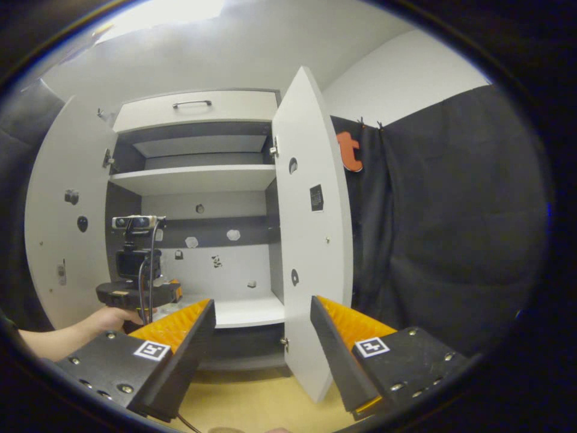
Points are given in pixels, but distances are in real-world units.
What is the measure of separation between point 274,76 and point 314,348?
250.4 centimetres

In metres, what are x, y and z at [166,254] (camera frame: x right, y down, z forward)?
(-0.452, 0.163, 0.603)

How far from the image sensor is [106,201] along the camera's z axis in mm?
328

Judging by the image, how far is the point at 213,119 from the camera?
1.475 ft

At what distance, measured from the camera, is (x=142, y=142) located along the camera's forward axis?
1.495 ft

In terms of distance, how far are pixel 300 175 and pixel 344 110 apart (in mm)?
1749

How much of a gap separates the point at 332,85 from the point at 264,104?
6.238 ft

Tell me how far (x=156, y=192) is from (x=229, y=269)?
1.437 feet

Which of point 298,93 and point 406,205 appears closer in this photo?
point 298,93

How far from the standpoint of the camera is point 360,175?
3.475ft

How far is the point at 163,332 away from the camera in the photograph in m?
0.074

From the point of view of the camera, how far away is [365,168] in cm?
107.4

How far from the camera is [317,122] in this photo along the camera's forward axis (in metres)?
0.262

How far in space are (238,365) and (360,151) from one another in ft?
4.396

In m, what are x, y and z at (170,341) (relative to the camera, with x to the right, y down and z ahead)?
(-0.060, 0.078, 0.068)

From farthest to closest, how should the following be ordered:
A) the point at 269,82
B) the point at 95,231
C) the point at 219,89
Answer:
1. the point at 269,82
2. the point at 219,89
3. the point at 95,231

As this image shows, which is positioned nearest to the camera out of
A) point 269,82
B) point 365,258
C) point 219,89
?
point 219,89

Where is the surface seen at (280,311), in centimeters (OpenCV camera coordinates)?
(-1.3, 32.2, 51.0)

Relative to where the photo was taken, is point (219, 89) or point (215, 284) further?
point (215, 284)

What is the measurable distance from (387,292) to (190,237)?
3.962ft

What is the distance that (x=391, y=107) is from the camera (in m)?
1.095

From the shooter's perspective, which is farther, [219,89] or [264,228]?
[264,228]

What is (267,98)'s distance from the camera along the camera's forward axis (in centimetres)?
51.9
